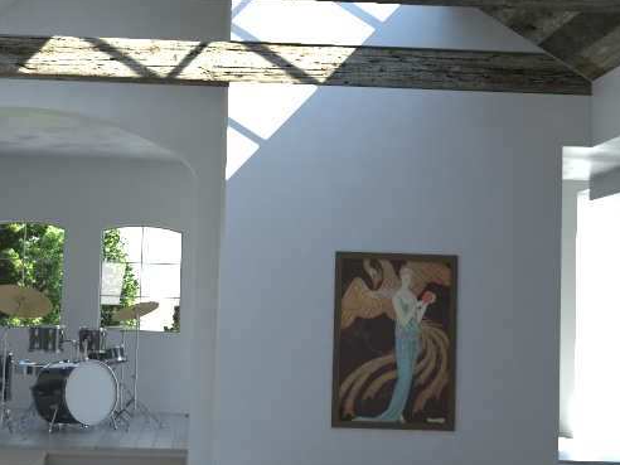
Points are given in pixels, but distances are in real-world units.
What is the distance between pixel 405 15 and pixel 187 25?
1.86 meters

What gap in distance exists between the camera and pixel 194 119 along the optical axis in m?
7.98

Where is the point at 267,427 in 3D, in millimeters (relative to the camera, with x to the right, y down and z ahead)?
(-251, 1157, 6618)

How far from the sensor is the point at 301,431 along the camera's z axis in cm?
664

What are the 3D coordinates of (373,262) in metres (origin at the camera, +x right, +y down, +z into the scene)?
(0.38, 0.18, 6.75)

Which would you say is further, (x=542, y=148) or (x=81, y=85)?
(x=81, y=85)

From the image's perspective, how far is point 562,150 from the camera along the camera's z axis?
693 centimetres

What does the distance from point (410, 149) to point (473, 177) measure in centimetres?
42

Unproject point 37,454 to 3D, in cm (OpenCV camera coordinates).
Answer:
(-225, 184, 909)

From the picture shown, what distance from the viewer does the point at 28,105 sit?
7.85 meters

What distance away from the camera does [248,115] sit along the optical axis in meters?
6.74

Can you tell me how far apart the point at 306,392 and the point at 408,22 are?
233 cm

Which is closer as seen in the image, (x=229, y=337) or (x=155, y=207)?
(x=229, y=337)

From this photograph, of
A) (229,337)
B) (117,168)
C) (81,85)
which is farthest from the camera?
(117,168)

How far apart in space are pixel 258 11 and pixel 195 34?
4.39 ft

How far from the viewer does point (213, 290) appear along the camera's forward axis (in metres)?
7.90

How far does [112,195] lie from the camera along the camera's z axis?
13.0m

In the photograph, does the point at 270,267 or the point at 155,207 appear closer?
the point at 270,267

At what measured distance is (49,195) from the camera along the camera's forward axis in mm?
12911

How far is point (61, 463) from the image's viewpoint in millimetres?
9296

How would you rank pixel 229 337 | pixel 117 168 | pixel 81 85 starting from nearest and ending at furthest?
pixel 229 337 → pixel 81 85 → pixel 117 168

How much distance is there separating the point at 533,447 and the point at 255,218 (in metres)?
2.15

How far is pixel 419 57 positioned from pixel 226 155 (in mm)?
1319
